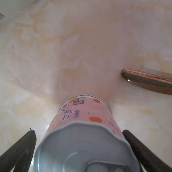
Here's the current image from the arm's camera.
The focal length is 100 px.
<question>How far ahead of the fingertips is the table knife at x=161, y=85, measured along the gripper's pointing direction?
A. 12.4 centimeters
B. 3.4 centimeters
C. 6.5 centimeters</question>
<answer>B.</answer>
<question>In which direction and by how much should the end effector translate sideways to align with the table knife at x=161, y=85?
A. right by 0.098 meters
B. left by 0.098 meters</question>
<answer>A.</answer>
